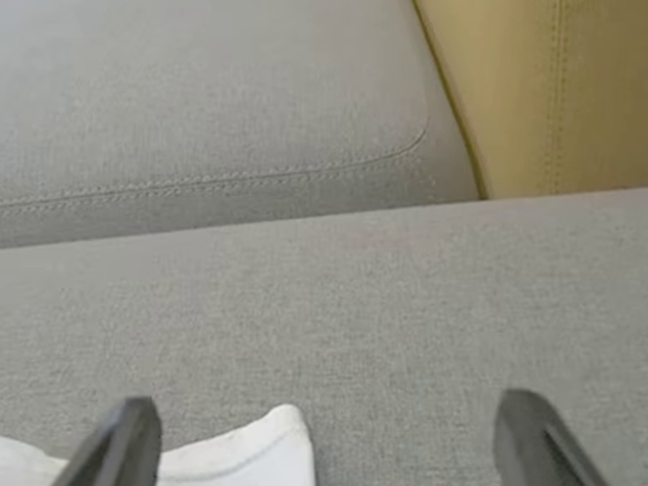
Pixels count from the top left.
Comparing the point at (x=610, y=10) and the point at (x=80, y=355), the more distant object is the point at (x=610, y=10).
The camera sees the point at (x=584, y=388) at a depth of 27.9 centimetres.
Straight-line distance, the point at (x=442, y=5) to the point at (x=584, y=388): 57.6 centimetres.
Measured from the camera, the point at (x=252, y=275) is 37.6 centimetres away.
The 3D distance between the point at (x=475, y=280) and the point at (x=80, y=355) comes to 16.4 centimetres.
